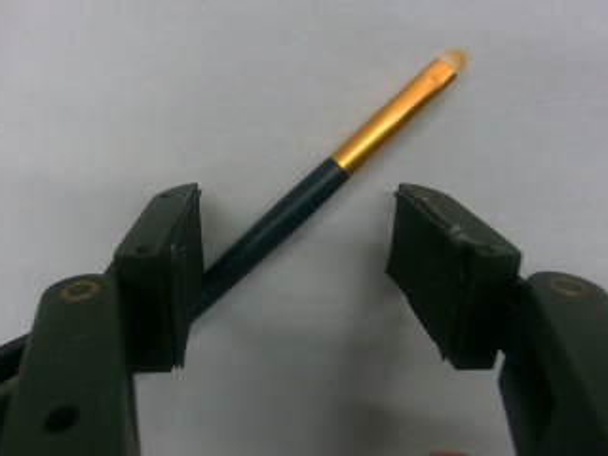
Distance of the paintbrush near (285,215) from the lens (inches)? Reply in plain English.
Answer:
Maybe 3.9 inches.
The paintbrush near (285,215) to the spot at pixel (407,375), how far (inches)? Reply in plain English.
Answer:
roughly 2.1 inches
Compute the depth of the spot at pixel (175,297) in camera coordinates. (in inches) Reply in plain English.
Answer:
Estimated at 2.8 inches.
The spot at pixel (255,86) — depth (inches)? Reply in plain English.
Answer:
4.0 inches from the camera.
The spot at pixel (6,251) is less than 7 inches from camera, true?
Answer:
yes
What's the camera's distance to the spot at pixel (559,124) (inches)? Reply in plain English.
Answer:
It's roughly 4.2 inches from the lens.
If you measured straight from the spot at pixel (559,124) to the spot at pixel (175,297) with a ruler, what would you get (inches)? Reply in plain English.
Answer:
About 3.9 inches apart.
